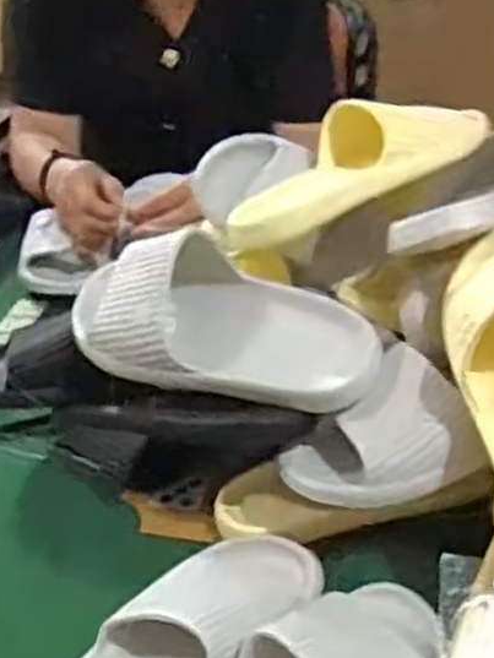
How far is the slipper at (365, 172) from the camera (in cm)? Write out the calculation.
Edges: (227, 252), (486, 115)
Real size across the line of sight ≈ 23.5 cm
Apparent size = √((486 − 227)² + (252 − 115)²) = 293 px
Focal length ≈ 930 px
Distance from the camera = focal length × real size / apparent size = 930 × 23.5 / 293 = 74.6 cm
